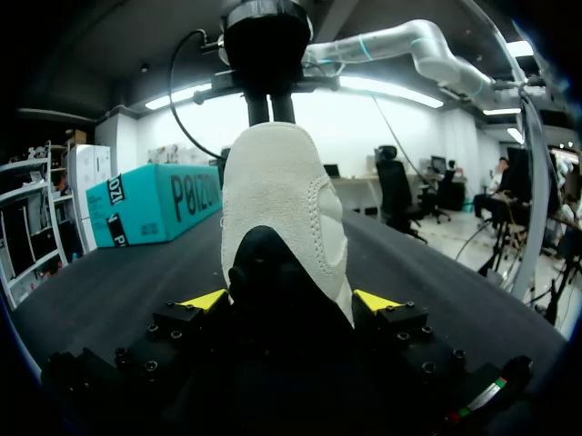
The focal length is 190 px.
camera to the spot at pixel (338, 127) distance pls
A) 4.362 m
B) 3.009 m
B)

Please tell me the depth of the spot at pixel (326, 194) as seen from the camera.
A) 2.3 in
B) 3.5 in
B)

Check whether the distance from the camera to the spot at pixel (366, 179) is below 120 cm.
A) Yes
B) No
B)

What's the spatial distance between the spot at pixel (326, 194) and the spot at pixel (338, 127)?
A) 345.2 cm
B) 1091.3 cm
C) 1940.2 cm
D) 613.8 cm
A)

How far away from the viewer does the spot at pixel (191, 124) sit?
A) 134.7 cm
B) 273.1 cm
B)

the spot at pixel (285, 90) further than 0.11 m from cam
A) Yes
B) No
A)

